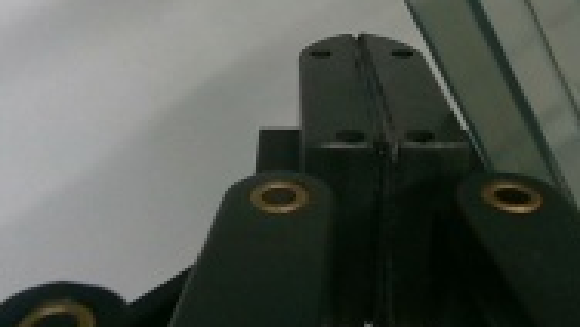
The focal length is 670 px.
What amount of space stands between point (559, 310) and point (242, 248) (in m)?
0.03

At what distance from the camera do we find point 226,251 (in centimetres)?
7.0

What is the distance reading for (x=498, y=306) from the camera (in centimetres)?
6.7

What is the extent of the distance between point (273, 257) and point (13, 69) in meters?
0.08

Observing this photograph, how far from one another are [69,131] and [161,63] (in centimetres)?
2.1

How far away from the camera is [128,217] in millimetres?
119

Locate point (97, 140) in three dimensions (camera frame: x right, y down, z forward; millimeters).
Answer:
(-35, -4, 122)

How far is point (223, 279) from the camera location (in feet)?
0.22

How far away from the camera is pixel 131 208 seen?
0.393ft

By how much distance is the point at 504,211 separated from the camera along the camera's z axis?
7.5cm

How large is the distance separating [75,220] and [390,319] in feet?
0.20

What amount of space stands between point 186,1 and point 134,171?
35 mm

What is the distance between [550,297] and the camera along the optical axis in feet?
0.20

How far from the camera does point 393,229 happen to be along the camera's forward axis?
8.5 cm

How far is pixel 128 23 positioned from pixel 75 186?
33mm

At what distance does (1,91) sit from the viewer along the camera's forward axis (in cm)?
12.2

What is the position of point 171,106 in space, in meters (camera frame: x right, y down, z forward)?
(-0.022, -0.011, 0.125)

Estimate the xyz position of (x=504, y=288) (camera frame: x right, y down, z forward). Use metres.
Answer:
(0.021, 0.012, 0.065)
